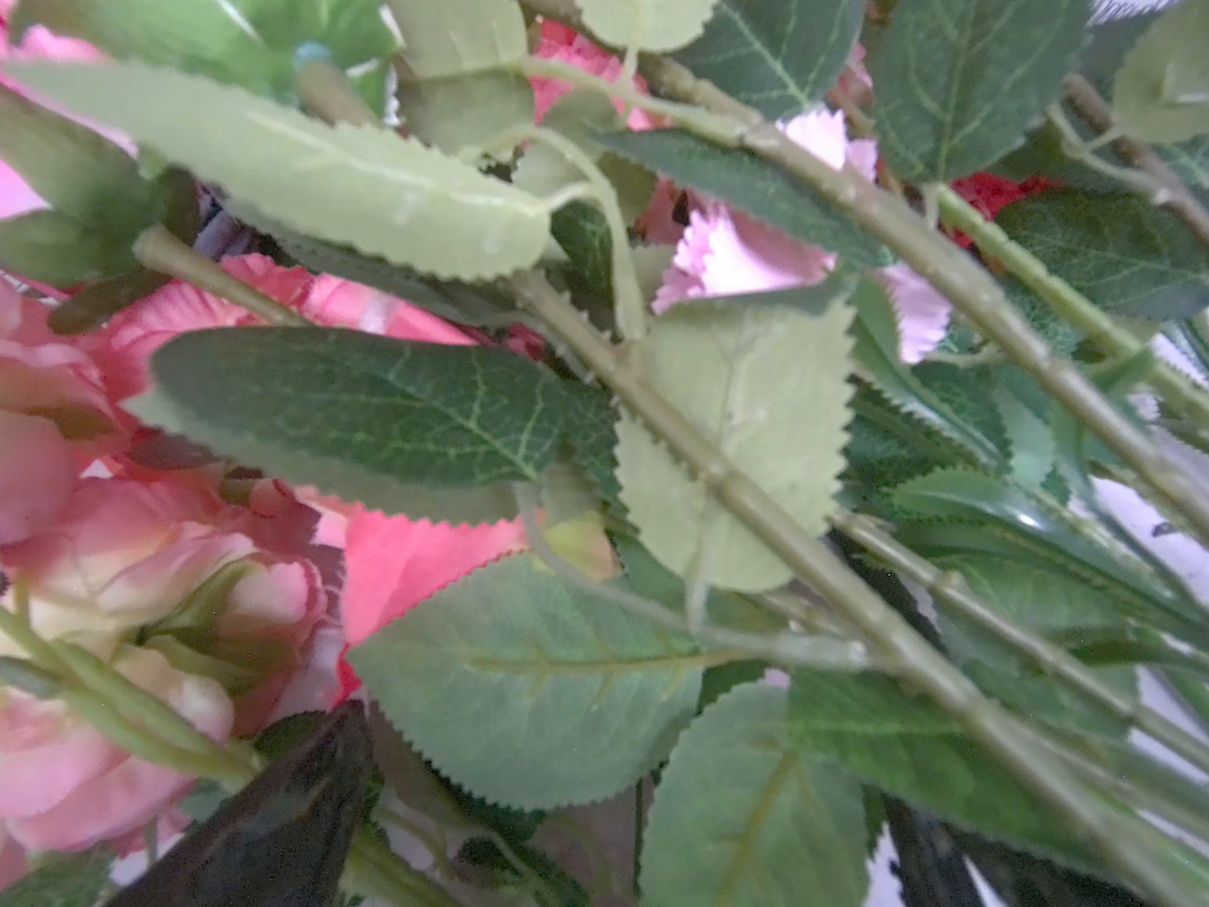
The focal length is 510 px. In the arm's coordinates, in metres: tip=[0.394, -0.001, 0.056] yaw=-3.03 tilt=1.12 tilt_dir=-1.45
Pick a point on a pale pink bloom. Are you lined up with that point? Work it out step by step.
Pale pink bloom: pixel (54, 425)
Spot straight below the gripper: (621, 726)
Error right in the picture ≈ -0.107 m
Error up in the picture ≈ 0.042 m
Picture right, in the arm's axes = (cos(yaw), sin(yaw)) = (cos(-3.03), sin(-3.03)) = (-0.994, -0.111)
Picture up, in the arm's axes = (-sin(yaw), cos(yaw)) = (0.111, -0.994)
Move = error right · picture right + error up · picture up = -0.107 · (-0.994, -0.111) + 0.042 · (0.111, -0.994) = (0.111, -0.030) m
Target = tip + move = (0.394, -0.001) + (0.111, -0.030) = (0.505, -0.031) m
Distance to move = √(0.111² + (-0.030)²) = 0.115 m
Lined up (within 0.02 m)? 0.115 ≥ 0.02, so no
